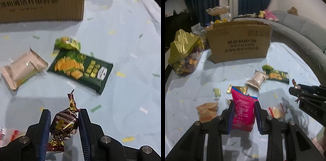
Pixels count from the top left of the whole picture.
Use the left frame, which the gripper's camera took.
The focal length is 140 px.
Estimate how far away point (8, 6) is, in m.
0.242
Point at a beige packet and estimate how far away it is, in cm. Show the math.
Position in the image: (21, 70)
Edge pixels: (16, 59), (30, 78)
Apparent size = sqrt((30 - 16)**2 + (78 - 59)**2) = 24 px
Real size ~ 3.4 cm
Distance = focal length * real size / apparent size = 140 * 3.4 / 24 = 19.8 cm
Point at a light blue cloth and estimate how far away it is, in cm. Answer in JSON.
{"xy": [141, 56], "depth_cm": 21.7}
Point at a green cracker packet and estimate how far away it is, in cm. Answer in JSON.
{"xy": [81, 70], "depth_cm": 19.4}
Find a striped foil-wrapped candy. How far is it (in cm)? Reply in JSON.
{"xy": [64, 123], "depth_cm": 10.9}
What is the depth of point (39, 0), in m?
0.231
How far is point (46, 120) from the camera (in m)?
0.102
